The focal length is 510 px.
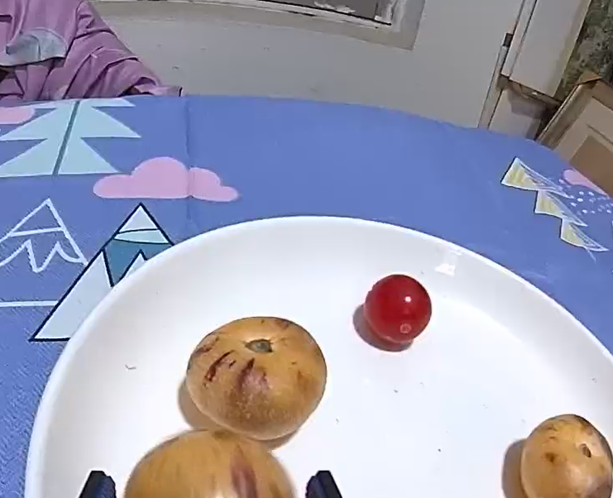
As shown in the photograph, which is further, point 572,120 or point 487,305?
point 572,120

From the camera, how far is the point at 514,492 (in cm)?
17.6

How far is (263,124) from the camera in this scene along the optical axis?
40.0cm

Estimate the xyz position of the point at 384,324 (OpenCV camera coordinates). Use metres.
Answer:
(0.033, 0.031, 0.214)

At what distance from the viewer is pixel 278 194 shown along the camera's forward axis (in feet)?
1.063

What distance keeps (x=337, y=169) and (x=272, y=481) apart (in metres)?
0.281

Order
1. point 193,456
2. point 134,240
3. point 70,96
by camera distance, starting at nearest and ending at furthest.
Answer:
point 193,456, point 134,240, point 70,96

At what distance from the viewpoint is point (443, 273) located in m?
0.251

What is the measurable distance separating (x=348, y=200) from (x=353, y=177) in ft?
0.111

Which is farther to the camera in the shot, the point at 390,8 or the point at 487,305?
the point at 390,8

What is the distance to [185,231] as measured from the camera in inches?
10.67

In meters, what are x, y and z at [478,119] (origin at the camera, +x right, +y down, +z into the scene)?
(0.526, -0.406, 1.457)

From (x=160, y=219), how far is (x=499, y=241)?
234 mm

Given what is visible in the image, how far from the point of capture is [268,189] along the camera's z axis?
1.072ft

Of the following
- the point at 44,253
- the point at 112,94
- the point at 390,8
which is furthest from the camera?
the point at 390,8

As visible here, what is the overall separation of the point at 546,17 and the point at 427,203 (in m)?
1.268

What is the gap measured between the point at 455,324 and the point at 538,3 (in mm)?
1377

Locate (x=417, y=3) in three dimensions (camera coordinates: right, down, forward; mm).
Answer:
(317, -665, 1238)

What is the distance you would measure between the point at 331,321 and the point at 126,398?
0.331 feet

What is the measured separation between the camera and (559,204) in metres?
0.452

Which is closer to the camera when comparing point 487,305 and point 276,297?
point 276,297

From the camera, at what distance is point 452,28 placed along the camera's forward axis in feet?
4.163

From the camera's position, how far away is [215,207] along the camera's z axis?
0.296 meters
